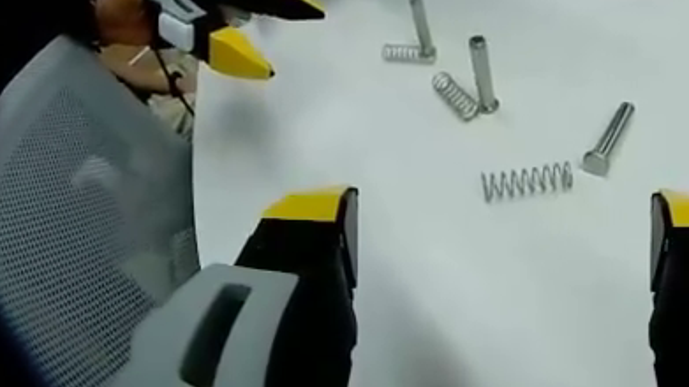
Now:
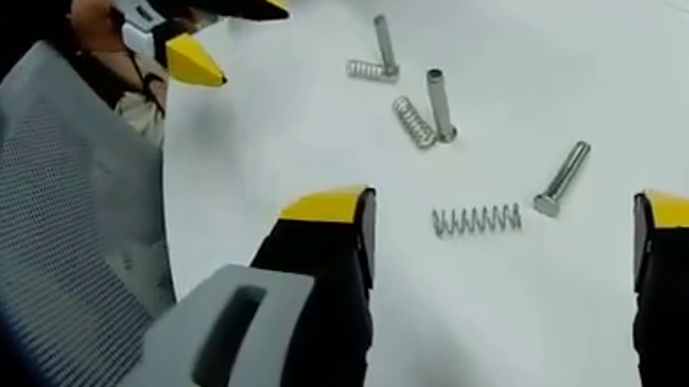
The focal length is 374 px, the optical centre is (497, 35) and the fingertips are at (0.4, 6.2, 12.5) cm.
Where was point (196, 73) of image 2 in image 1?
[243, 65]
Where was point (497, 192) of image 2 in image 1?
[545, 154]
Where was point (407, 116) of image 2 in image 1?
[448, 91]
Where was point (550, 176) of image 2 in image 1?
[597, 136]
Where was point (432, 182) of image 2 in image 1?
[477, 150]
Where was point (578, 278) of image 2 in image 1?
[620, 245]
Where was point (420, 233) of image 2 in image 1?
[466, 198]
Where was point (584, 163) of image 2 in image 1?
[629, 122]
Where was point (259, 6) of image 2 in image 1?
[295, 5]
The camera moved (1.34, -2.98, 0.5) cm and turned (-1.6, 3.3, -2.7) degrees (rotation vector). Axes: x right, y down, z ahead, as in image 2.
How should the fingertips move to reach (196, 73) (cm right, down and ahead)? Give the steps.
In image 1: (243, 65)
Lens distortion: too large to triangulate
Depth ≈ 18.1 cm
Right of the camera ≈ -19.2 cm
Down from the camera ≈ 2.4 cm
From the fingertips = (right, down, depth) - fingertips = (-19.2, 2.4, 18.1) - (0.4, 6.2, 12.5) = (-19.6, -3.8, 5.6) cm
Between the fingers? no
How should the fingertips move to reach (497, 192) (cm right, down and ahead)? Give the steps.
In image 1: (545, 154)
Lens distortion: too large to triangulate
Depth ≈ 22.5 cm
Right of the camera ≈ 0.0 cm
Down from the camera ≈ 10.1 cm
From the fingertips = (right, down, depth) - fingertips = (0.0, 10.1, 22.5) - (0.4, 6.2, 12.5) = (-0.4, 3.9, 10.0) cm
Between the fingers? no
